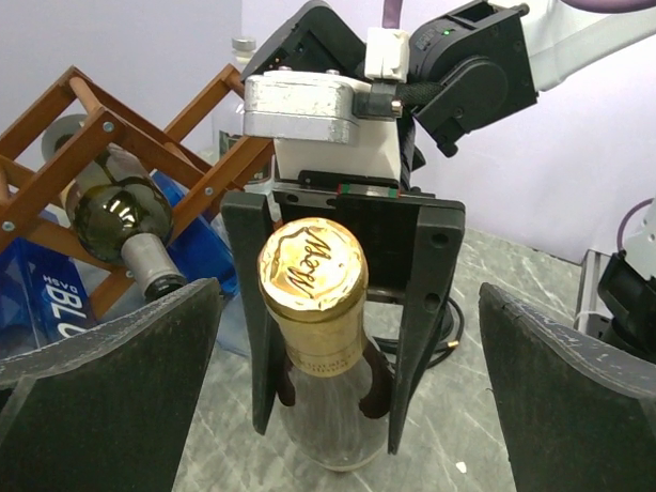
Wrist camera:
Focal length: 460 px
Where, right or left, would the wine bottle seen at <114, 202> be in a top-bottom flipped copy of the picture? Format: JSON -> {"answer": "left"}
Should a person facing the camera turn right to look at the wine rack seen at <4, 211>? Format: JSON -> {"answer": "yes"}
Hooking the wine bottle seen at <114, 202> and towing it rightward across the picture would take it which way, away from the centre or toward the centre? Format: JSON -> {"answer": "toward the centre"}
